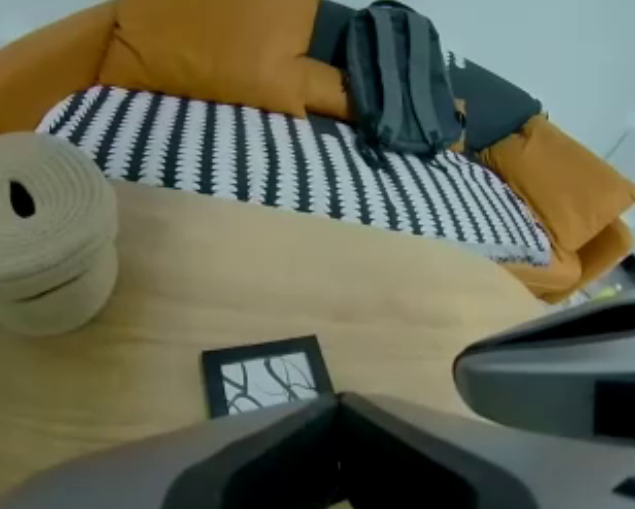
distance camera the surface at 497,248
Give it in millimetres. 694 millimeters
Between the surface at 502,299 and the striped blanket at 287,157, which is nearer the lens? the surface at 502,299
need distance the surface at 502,299 to the striped blanket at 287,157
Give it in millimetres. 481 millimeters
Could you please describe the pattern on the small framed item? It has dark, curving, branch-like lines on a white background.
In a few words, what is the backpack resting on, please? The sofa
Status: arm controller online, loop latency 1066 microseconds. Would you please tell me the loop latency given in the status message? The loop latency is 1066 microseconds.
Depth to the surface at 518,40, please. Give it in millimetres. 839 millimeters
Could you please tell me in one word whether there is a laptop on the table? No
